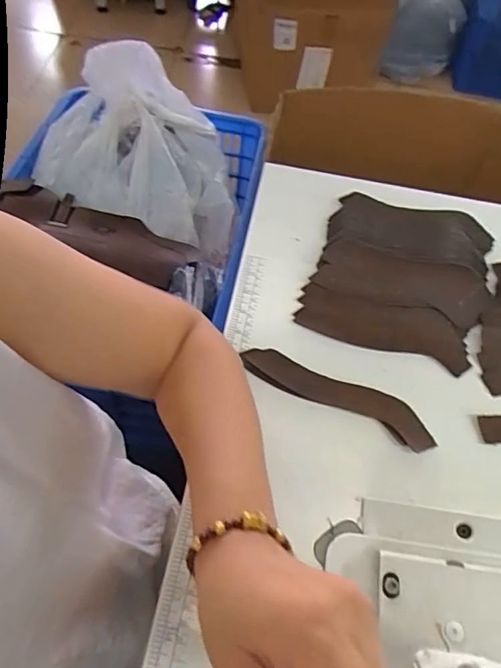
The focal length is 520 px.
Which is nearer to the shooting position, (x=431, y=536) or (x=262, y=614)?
(x=262, y=614)

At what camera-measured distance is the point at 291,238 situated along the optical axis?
574 millimetres

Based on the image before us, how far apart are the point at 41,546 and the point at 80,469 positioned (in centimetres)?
5.0

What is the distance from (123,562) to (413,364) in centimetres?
31.4

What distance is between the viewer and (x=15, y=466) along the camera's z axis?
28.8 centimetres

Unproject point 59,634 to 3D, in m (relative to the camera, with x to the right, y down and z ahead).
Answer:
(-0.131, 0.206, 0.354)

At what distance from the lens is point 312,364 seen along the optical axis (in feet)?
1.584

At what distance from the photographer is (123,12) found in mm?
2274

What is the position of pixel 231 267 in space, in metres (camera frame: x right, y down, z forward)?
(-0.031, -0.109, 0.850)

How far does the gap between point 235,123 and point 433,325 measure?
66.2 centimetres

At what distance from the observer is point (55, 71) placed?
2.185 m

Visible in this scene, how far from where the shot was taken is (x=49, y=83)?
2.228 metres

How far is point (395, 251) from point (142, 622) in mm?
436

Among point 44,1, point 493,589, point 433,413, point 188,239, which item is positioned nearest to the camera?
point 493,589

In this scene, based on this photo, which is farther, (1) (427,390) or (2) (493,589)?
(1) (427,390)

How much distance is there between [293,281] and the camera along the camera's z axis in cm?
53.9

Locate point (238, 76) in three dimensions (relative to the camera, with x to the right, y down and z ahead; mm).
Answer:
(-52, -1079, 2165)

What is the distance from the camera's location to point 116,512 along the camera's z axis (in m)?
0.478

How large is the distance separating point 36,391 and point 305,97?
0.946 meters

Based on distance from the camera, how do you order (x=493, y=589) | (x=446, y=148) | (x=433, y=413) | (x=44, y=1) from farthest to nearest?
(x=44, y=1) > (x=446, y=148) > (x=433, y=413) > (x=493, y=589)

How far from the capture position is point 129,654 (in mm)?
444

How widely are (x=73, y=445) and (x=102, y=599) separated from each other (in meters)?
0.150
